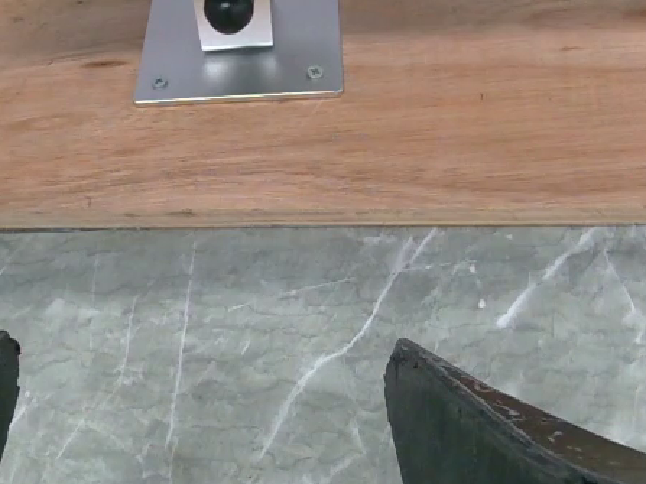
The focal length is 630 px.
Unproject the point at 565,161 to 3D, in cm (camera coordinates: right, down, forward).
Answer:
(9.9, -3.3, 27.9)

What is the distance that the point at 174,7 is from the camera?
1.092 ft

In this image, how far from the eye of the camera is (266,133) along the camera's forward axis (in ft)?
0.94

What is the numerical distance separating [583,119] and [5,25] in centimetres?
30.0

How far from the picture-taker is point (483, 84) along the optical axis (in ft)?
0.99

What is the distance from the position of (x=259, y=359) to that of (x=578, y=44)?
0.21 metres

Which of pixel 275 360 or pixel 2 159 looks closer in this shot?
pixel 275 360

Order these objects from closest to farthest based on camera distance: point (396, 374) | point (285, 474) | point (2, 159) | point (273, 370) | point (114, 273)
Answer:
1. point (396, 374)
2. point (285, 474)
3. point (273, 370)
4. point (114, 273)
5. point (2, 159)

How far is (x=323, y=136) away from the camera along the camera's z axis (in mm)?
286

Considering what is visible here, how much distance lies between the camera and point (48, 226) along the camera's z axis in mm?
268

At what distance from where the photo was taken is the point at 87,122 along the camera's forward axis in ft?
0.96

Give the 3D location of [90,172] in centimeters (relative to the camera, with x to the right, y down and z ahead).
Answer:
(-10.6, -3.2, 27.5)

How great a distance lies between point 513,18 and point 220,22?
14.7 cm

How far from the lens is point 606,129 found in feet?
0.94

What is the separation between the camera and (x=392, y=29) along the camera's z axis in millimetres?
324

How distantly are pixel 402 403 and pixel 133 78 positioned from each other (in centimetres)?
23.5

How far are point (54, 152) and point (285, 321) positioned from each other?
13.8cm

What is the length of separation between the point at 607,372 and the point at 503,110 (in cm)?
12.1

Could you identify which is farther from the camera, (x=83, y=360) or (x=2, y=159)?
(x=2, y=159)

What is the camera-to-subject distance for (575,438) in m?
0.09

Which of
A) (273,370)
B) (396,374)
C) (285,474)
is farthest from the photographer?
(273,370)

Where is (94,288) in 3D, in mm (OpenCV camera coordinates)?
(-98, 20, 255)

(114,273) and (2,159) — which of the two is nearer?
(114,273)
